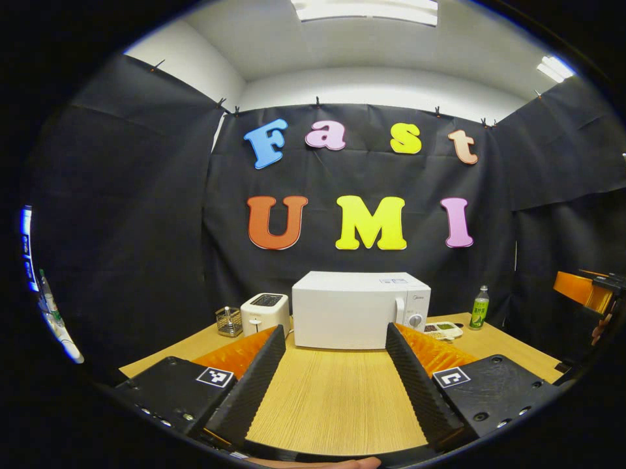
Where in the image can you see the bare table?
(330, 391)

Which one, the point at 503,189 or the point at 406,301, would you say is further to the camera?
the point at 503,189

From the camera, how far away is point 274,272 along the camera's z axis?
3.203 ft

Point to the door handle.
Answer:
[399, 311]

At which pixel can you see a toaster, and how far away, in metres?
(265, 313), 0.537 metres

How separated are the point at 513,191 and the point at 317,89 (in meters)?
1.499

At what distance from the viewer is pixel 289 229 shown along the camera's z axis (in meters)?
0.991

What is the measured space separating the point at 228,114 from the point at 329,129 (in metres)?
0.678

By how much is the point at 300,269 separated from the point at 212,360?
0.887 meters

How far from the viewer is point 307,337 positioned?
0.539 metres

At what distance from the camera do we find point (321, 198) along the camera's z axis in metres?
0.994

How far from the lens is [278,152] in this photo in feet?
3.377

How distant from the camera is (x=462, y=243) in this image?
32.71 inches

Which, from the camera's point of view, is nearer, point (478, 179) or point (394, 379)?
point (394, 379)

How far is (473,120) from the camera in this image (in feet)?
2.867

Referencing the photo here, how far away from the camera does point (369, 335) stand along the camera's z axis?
1.651 feet

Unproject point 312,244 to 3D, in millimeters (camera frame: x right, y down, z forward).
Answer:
(-5, 54, 974)

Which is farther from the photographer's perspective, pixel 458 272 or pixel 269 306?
pixel 458 272

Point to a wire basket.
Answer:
(228, 320)

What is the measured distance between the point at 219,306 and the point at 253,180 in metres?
0.777

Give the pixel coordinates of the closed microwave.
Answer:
[350, 313]

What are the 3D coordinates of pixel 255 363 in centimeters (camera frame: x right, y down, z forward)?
(-3.3, 7.6, 8.8)
